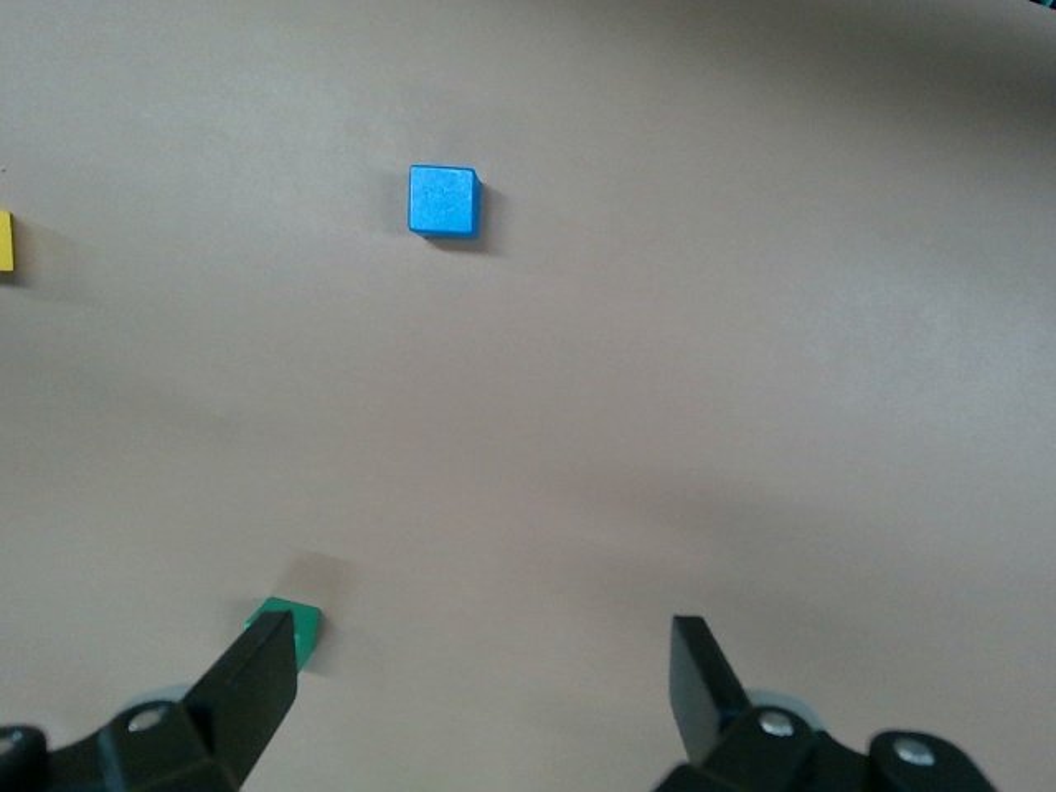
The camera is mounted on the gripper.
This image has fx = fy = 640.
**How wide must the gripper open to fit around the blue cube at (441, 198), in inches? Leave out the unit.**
2.1

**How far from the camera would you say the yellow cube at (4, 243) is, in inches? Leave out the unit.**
20.9

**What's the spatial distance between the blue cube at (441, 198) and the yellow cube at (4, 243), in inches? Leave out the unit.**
15.0

